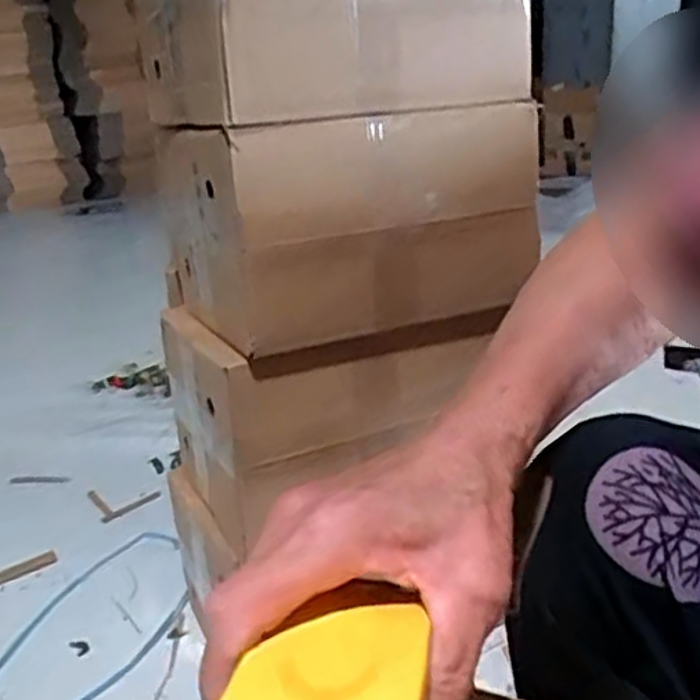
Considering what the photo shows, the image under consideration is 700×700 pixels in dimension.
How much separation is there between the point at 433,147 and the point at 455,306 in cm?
15.2

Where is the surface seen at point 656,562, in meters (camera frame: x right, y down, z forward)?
(0.122, 0.084, 0.337)

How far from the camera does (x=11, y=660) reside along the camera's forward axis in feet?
3.199

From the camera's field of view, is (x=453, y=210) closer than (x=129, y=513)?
Yes

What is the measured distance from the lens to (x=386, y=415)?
0.796m

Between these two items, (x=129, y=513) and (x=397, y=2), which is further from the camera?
(x=129, y=513)

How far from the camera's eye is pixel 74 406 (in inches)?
68.55

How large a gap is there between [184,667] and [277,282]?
0.476 m

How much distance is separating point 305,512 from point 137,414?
1449 mm

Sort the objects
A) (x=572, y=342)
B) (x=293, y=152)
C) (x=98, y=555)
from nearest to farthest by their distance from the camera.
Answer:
1. (x=572, y=342)
2. (x=293, y=152)
3. (x=98, y=555)

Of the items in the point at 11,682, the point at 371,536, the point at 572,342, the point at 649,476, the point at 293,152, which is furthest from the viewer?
the point at 11,682

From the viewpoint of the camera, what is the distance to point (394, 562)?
286 millimetres

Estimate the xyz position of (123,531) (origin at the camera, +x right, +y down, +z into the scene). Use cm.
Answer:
(-32.4, 26.0, 122.7)

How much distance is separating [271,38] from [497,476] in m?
0.481

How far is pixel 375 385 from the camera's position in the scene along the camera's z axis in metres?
0.788

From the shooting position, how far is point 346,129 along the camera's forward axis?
0.711 metres

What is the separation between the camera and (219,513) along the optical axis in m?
0.786

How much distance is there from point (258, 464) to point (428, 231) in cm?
25.6

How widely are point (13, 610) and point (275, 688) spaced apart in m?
0.929

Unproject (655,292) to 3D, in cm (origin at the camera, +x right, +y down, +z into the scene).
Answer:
(15.3, -2.9, 41.8)

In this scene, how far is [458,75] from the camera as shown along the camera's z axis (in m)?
0.762

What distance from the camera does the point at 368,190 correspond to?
71.8cm
